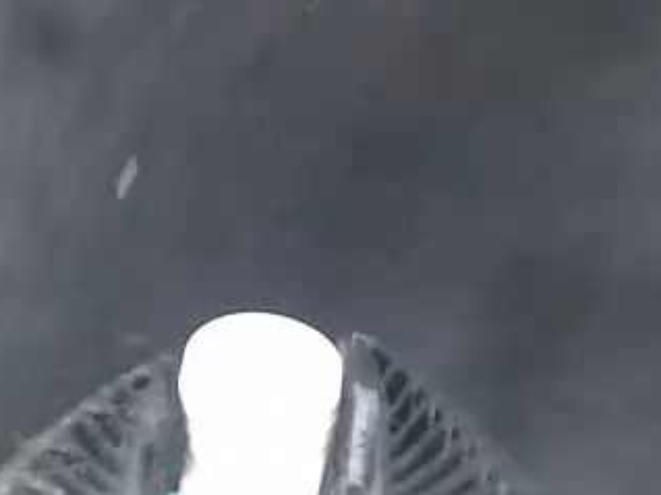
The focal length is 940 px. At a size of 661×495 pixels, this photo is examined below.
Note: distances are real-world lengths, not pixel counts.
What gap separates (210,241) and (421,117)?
58 millimetres

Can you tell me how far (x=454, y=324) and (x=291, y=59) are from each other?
74 millimetres

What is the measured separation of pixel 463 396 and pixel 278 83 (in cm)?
8.7

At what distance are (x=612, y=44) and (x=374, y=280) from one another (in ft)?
0.25

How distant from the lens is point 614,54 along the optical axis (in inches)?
8.54

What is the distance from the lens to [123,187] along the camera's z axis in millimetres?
224

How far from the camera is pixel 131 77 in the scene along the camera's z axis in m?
0.22

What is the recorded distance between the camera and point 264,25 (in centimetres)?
21.9

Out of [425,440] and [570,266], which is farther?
[570,266]

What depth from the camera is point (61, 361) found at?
230mm

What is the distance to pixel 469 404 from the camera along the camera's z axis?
22.8 centimetres

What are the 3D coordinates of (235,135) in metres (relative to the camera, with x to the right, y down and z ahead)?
(-0.023, -0.027, 0.222)

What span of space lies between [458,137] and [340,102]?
0.03m

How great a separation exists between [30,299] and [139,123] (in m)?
0.05

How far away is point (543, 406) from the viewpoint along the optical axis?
0.745 ft

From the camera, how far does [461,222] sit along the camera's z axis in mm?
223

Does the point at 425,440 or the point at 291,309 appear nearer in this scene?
the point at 425,440

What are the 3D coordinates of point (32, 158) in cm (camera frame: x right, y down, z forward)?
(-7.2, -2.1, 22.4)

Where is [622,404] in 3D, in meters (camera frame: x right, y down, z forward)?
(0.070, 0.038, 0.226)

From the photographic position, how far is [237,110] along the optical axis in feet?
0.73
